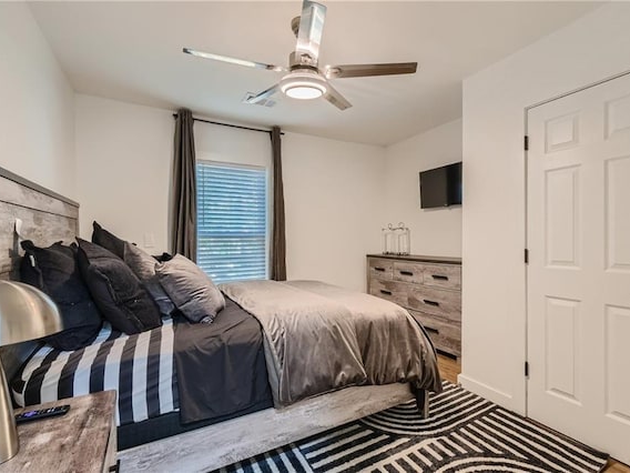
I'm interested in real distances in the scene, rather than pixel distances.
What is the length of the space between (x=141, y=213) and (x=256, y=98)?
1873mm

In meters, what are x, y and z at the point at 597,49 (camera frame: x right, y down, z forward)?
(1.64, -1.09, 1.81)

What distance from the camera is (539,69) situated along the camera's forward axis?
2099 millimetres

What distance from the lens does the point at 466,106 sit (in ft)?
8.65

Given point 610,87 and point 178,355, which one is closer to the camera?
point 178,355

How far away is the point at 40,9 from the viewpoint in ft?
6.26

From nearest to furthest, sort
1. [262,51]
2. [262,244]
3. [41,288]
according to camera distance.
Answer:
[41,288] < [262,51] < [262,244]

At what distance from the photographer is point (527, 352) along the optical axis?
217cm

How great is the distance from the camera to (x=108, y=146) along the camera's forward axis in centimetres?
318

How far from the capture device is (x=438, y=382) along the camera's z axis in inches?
81.3

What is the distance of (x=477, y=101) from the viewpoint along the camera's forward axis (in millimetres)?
2529

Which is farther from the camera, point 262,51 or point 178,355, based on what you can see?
point 262,51

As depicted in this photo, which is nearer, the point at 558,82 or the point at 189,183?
the point at 558,82

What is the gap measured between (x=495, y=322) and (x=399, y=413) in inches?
38.4

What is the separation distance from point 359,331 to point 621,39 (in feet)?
7.18

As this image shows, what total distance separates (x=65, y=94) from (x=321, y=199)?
8.92ft

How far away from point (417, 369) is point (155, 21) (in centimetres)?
269

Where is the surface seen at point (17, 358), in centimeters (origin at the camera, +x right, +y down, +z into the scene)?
(-126, 52, 142)

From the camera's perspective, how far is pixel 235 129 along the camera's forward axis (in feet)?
12.3

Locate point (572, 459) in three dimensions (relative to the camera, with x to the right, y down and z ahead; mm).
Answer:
(1425, 1227, 1725)

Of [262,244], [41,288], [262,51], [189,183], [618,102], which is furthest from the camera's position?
[262,244]

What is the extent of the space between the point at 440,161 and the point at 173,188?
9.96 ft

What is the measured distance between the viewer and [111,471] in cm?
112
